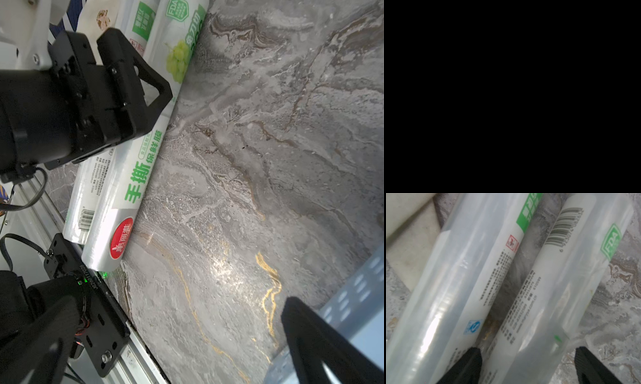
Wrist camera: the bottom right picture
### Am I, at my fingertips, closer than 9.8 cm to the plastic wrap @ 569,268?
yes

